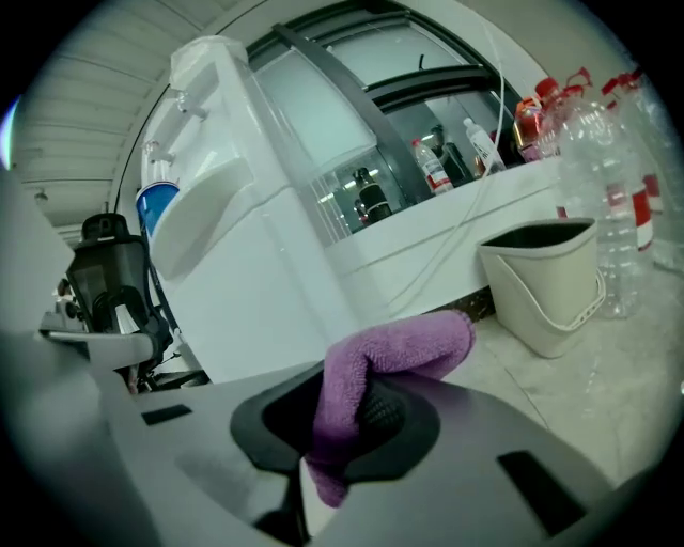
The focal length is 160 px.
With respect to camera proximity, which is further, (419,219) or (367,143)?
(367,143)

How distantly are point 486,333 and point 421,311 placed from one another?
0.186 metres

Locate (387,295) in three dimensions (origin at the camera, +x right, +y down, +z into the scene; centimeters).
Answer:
(12.3, 4.5, 42.9)

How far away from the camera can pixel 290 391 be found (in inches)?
2.54

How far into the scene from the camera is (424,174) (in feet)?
1.476

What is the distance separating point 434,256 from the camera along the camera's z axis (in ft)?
1.273

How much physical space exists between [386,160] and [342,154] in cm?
21.9

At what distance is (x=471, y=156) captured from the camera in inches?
29.84

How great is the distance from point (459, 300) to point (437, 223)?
0.714 ft

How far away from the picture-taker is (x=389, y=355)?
0.073 metres

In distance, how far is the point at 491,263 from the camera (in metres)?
0.293

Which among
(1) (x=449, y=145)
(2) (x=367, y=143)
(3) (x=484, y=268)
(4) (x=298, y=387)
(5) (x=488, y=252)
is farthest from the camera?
(1) (x=449, y=145)

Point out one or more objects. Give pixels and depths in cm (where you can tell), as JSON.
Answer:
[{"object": "cloth", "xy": [386, 370], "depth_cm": 7.5}, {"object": "dispenser", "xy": [247, 268]}]

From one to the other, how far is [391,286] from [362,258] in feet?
0.360

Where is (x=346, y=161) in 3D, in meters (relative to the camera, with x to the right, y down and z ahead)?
(0.023, -0.581, 0.697)

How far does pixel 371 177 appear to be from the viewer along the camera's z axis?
0.557m

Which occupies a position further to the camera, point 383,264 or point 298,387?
point 383,264

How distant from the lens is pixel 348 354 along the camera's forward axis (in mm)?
77
